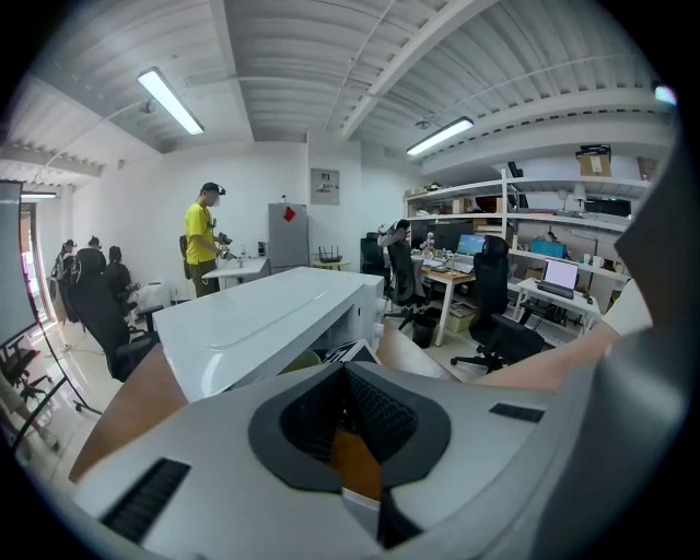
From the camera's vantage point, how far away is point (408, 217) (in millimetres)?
3211

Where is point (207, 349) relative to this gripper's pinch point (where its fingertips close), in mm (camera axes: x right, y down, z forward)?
(-164, 28, 32)

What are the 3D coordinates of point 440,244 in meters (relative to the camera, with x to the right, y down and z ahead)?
(1.351, -0.475, 2.213)

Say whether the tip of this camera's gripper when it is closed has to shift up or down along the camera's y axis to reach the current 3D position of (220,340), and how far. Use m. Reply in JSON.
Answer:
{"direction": "down", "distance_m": 0.023}

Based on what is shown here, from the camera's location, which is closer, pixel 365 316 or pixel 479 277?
pixel 365 316

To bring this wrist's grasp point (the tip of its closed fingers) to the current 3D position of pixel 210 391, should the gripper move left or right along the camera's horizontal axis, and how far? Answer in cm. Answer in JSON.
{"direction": "left", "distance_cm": 12.0}

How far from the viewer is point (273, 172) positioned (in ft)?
7.418

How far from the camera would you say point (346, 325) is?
385mm

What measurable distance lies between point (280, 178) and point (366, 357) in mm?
2919

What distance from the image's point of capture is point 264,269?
1988 mm

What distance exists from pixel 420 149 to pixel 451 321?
2521 millimetres

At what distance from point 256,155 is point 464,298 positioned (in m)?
3.797

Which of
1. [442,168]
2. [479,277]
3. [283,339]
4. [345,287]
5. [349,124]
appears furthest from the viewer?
[442,168]

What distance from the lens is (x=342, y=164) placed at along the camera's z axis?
244.7 cm

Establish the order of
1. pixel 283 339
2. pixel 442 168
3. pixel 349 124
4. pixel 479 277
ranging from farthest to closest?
1. pixel 442 168
2. pixel 349 124
3. pixel 479 277
4. pixel 283 339

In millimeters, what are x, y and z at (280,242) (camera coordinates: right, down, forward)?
(-875, -450, 2036)

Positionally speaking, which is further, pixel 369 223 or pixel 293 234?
pixel 369 223

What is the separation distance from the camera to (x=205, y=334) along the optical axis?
0.553 ft

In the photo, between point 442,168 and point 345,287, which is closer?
point 345,287

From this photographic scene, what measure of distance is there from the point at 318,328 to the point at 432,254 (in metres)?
2.393

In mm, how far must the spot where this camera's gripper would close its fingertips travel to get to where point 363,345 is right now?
132

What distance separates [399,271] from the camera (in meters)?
1.688

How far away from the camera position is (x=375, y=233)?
2.935m

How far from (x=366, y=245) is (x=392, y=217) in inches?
35.74

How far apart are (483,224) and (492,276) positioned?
4.680 feet

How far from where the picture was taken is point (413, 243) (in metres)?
2.832

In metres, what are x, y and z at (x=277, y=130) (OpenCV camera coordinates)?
(-1.159, -2.405, 2.059)
